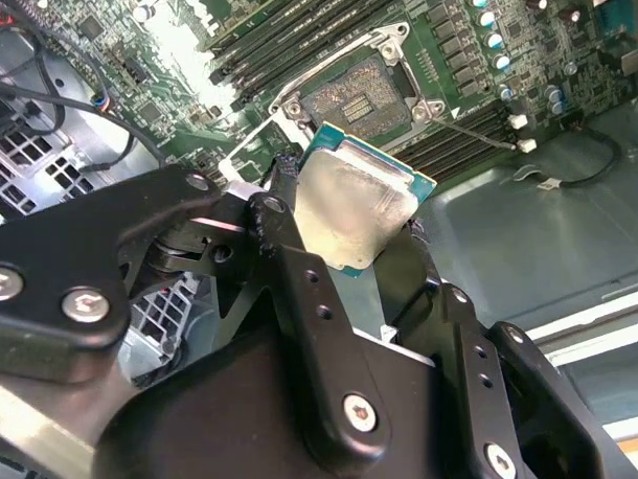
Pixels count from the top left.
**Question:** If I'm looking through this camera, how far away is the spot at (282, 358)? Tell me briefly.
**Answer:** From the viewpoint of this photo, the spot at (282, 358) is 7.4 centimetres away.

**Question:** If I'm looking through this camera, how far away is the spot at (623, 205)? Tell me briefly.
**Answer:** From the viewpoint of this photo, the spot at (623, 205) is 22.3 centimetres away.

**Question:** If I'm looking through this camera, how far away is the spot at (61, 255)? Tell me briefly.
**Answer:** From the viewpoint of this photo, the spot at (61, 255) is 6.5 centimetres away.

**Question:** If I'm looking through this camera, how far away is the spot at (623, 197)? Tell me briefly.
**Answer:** From the viewpoint of this photo, the spot at (623, 197) is 22.6 centimetres away.

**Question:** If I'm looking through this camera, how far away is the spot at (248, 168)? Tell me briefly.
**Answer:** From the viewpoint of this photo, the spot at (248, 168) is 30.7 centimetres away.

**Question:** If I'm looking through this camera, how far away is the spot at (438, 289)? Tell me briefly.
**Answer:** From the viewpoint of this photo, the spot at (438, 289) is 12.0 centimetres away.

